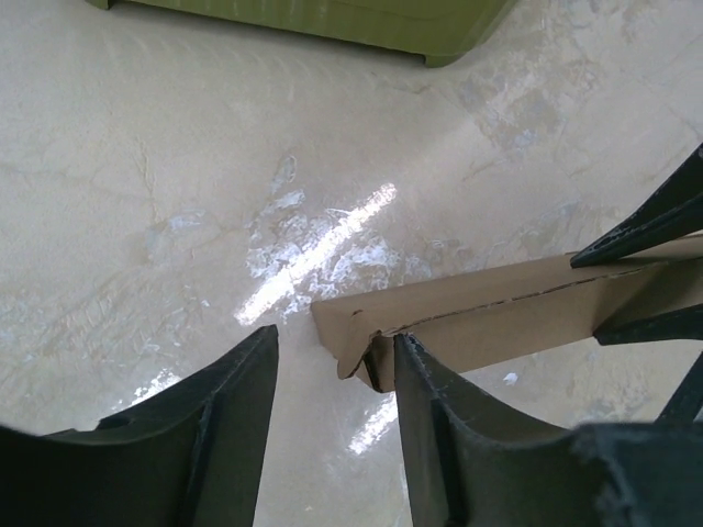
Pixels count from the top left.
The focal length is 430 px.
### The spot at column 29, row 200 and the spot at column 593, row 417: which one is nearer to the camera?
the spot at column 29, row 200

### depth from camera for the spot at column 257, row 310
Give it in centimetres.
28.3 cm

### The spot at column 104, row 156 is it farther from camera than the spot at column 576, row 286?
yes

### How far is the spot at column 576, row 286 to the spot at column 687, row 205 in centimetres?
4.6 cm

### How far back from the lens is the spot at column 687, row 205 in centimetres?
13.8 cm

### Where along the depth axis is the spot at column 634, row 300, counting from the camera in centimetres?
17.9 cm

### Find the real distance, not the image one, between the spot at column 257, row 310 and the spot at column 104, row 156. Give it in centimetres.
14.5 cm

